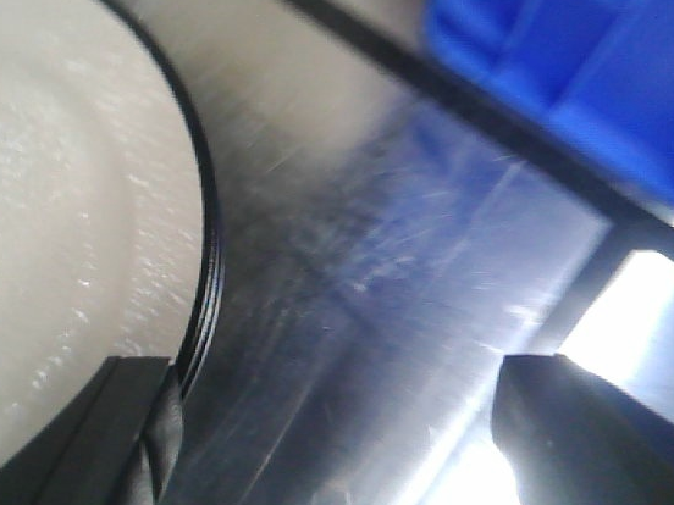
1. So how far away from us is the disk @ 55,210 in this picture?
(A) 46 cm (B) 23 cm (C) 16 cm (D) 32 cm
B
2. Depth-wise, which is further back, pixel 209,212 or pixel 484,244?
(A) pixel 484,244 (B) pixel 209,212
A
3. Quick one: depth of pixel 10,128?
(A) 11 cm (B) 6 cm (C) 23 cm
C
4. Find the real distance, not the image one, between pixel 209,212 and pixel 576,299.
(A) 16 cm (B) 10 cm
A
